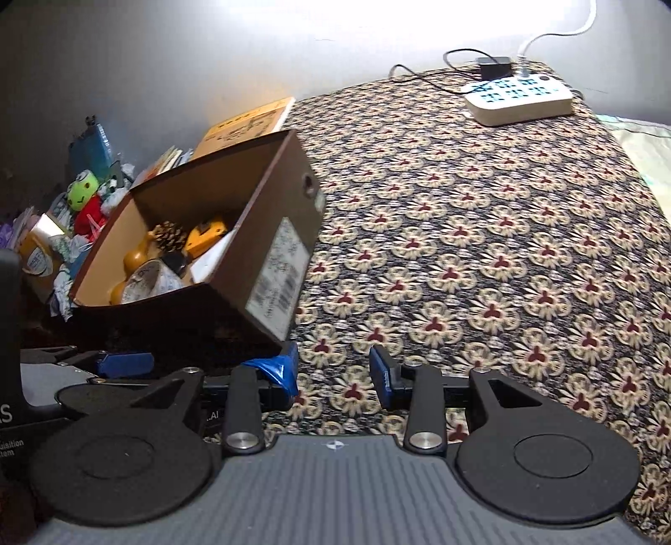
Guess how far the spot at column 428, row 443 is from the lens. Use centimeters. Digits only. 5.5
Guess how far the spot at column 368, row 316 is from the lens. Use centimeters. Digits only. 27.5
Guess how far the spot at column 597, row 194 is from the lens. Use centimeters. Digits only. 24.7
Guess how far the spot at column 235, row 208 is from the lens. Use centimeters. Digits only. 41.7
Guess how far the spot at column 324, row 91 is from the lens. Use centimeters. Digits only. 62.6
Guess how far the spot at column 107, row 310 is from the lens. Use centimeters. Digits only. 25.2
